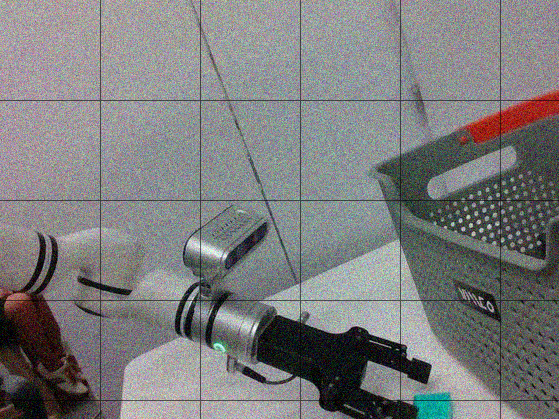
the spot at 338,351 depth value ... 49.0 centimetres.
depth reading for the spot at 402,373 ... 54.7 centimetres.
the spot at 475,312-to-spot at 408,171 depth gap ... 14.4 centimetres.
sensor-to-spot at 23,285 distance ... 50.6 centimetres.
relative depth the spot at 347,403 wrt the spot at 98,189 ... -40.4 centimetres.
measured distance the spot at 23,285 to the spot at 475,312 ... 40.9 centimetres.
